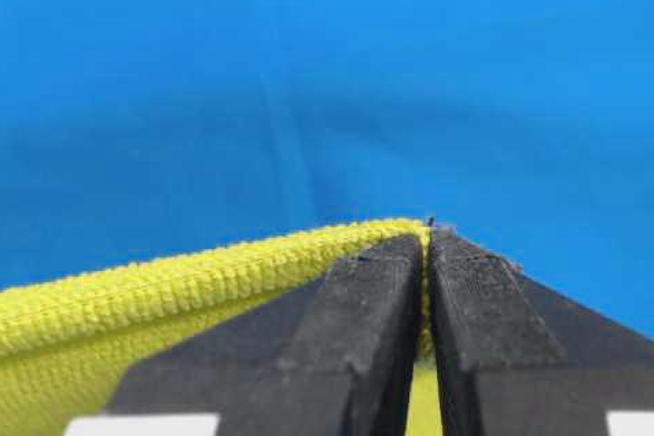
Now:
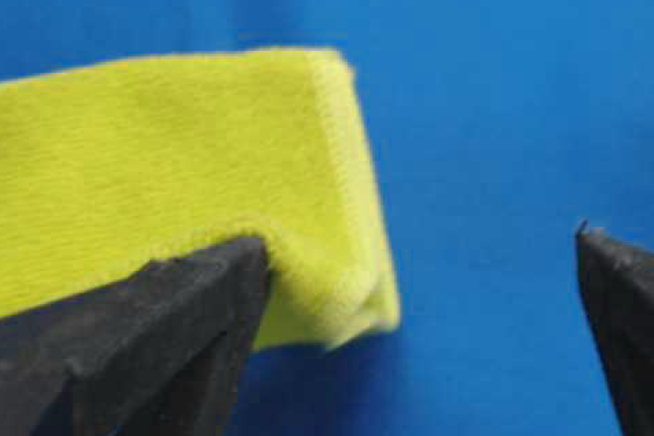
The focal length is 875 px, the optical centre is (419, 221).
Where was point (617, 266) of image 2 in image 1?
on the gripper
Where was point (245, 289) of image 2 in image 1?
on the gripper
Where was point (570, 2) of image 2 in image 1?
[589, 281]
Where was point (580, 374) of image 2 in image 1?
out of view
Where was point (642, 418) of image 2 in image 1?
on the gripper
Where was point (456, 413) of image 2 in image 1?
out of view
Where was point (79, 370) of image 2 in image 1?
on the gripper
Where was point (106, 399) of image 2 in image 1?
on the gripper
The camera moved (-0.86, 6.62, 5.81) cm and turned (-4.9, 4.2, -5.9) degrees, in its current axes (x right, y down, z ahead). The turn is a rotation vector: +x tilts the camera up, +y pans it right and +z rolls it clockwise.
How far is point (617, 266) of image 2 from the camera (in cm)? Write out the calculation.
Match in image 1: it moves with the camera, so can't triangulate
Depth by eye ≈ 13.9 cm
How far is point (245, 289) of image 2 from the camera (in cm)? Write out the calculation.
Match in image 1: it moves with the camera, so can't triangulate
Depth by eye ≈ 14.6 cm
